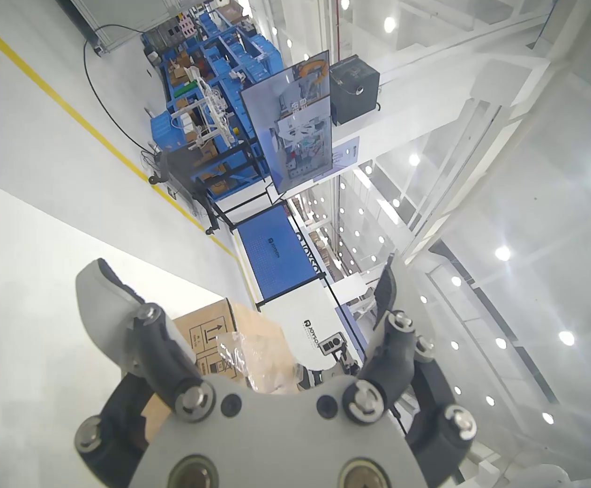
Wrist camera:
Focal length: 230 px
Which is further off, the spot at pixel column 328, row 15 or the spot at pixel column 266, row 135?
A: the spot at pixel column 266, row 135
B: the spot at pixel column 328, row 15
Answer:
B
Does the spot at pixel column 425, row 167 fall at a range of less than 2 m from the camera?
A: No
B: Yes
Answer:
A
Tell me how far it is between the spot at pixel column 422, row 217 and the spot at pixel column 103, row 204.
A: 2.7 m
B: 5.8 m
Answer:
B
